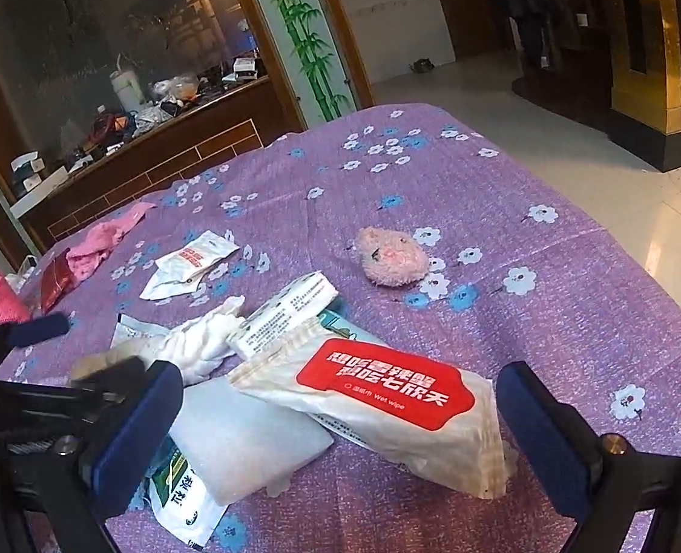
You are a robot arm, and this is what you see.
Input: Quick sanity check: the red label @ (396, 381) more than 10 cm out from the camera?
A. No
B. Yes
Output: B
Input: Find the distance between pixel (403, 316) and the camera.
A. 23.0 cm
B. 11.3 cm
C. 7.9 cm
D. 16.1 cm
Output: A
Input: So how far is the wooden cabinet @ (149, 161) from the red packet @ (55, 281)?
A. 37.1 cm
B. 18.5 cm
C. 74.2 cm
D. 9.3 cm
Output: C
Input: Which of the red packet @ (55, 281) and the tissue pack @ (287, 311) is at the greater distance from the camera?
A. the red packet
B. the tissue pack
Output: A
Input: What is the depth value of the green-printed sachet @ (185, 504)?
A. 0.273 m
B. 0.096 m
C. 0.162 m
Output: C
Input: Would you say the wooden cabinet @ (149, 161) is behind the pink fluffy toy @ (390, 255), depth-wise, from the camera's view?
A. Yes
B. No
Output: A
